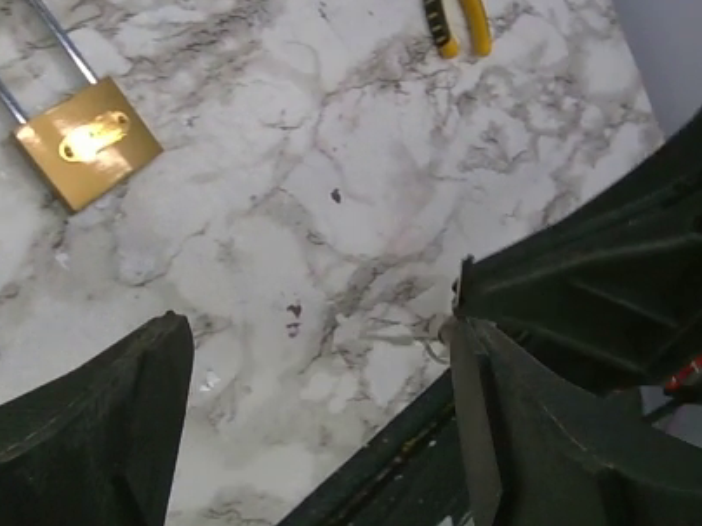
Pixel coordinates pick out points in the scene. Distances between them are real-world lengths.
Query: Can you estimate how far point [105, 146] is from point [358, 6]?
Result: About 8.8 inches
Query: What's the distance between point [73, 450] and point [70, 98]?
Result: About 10.5 inches
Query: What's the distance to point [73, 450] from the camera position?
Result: About 3.4 inches
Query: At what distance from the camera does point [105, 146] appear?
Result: About 12.6 inches
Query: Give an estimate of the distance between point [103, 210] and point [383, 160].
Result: About 7.7 inches
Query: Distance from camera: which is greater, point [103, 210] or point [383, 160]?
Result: Point [383, 160]
